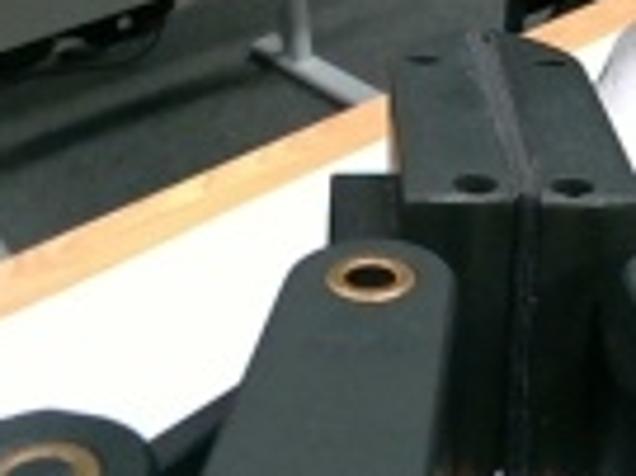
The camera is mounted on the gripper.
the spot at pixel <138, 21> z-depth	2.365 metres
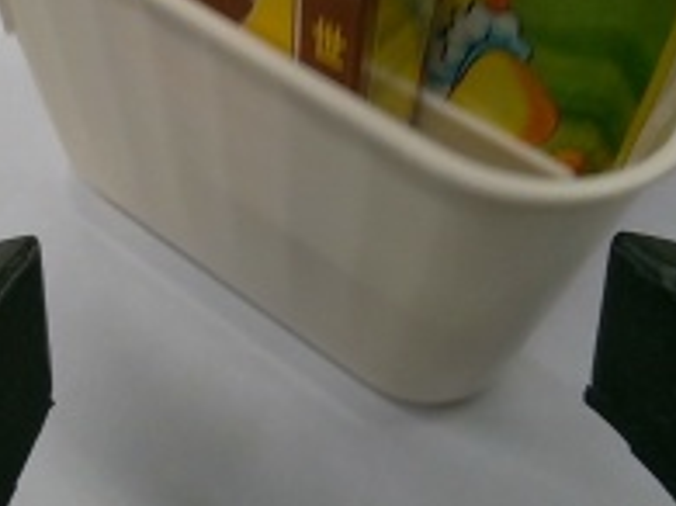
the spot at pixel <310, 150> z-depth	0.115 metres
